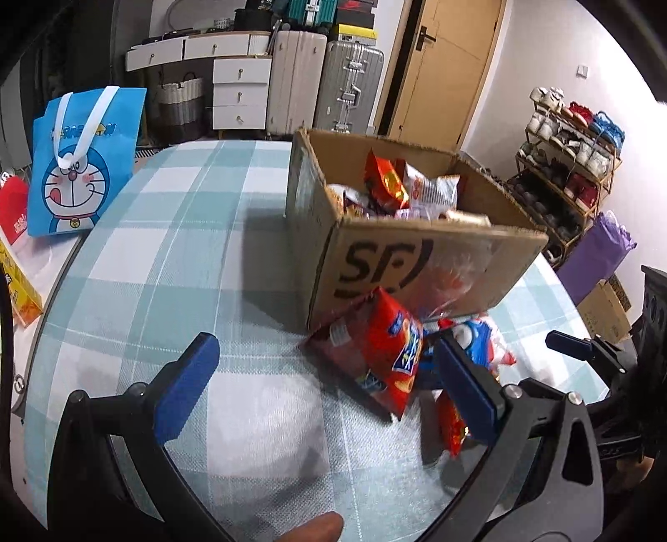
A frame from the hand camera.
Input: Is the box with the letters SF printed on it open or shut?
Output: The box is open at the top.
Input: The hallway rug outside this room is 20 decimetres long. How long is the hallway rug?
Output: 20 decimetres
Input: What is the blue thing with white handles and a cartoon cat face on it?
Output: A Doraemon bag
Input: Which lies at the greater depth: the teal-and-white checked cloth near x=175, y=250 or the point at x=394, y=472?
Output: teal-and-white checked cloth near x=175, y=250
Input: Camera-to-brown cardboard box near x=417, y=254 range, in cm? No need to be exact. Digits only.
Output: 17
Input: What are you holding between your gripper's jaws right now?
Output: I don't appear to be holding anything; the jaws are spread apart.
